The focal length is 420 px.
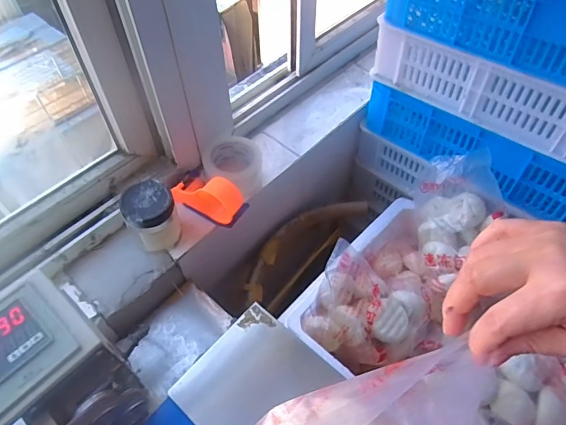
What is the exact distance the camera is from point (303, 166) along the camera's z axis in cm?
104.8

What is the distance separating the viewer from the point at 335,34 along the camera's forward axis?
1004mm

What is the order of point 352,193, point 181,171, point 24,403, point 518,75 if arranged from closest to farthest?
point 24,403 < point 518,75 < point 181,171 < point 352,193

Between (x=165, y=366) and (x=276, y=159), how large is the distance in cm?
44.0

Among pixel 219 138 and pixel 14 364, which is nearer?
pixel 14 364

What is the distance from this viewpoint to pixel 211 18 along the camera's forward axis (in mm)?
671

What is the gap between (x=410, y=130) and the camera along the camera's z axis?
2.983 feet

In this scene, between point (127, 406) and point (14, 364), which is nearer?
point (14, 364)

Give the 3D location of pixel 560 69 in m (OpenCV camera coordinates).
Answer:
(0.419, -0.215, 0.648)

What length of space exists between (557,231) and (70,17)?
61.1 centimetres

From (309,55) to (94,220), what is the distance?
583 mm

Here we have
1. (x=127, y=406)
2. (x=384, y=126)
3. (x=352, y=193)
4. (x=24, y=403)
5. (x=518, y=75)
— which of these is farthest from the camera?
(x=352, y=193)

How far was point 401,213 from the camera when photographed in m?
0.951

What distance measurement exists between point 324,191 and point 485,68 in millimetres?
490

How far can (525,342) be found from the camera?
0.879 ft

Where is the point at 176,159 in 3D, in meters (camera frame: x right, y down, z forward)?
(-0.200, -0.099, 0.783)

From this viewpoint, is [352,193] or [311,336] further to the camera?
[352,193]

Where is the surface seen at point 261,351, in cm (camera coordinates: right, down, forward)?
(-2.8, 17.9, 54.4)

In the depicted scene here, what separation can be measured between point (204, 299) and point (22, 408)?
1.296ft

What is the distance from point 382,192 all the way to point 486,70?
414mm

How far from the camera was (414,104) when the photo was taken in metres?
0.854

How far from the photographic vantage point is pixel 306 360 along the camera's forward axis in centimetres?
53.7

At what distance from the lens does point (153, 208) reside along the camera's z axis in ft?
2.158
